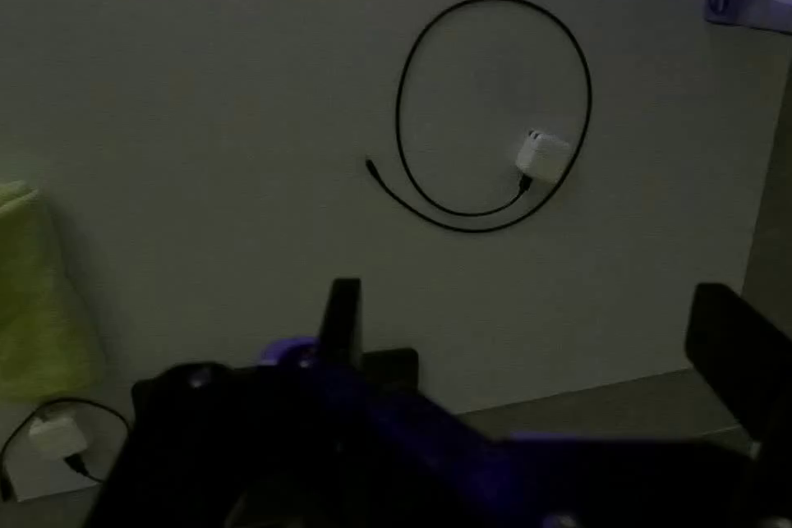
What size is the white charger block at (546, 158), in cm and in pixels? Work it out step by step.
Real size: about 5.3 cm
Edge pixels: (521, 146), (565, 168)
Size in the image = sqrt((565 - 521)^2 + (168 - 146)^2) = 49 px
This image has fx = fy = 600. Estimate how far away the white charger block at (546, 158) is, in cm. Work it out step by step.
Depth = focal length * real size / size in the image = 600 * 5.3 / 49 = 64.9 cm
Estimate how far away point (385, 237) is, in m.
0.65
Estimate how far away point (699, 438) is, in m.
0.90
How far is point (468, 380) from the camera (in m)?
0.75
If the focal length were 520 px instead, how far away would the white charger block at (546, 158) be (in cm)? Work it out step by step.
Depth = focal length * real size / size in the image = 520 * 5.3 / 49 = 56.2 cm
